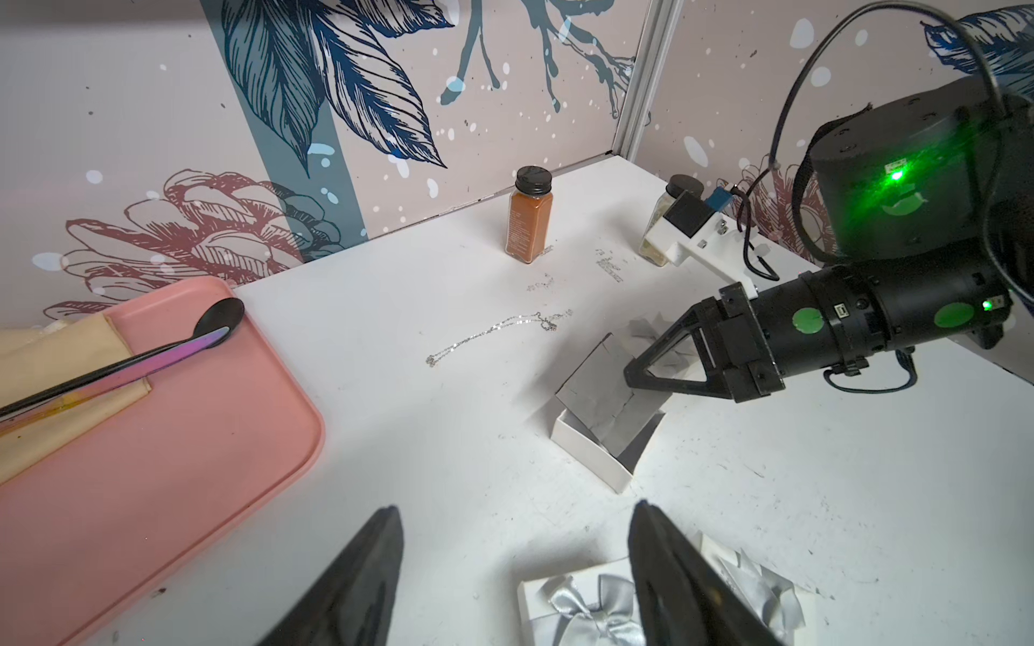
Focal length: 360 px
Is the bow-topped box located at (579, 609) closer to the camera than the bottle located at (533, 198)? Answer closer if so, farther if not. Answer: closer
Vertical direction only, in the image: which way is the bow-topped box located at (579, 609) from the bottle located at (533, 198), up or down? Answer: down
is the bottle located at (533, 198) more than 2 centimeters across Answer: yep
